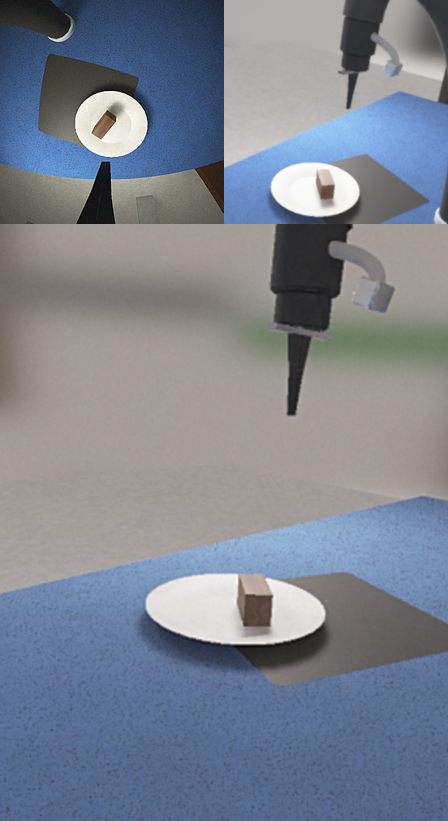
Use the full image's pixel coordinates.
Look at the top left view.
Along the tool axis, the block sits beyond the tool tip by 212 millimeters.
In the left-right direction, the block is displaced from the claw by 33 millimeters to the left.
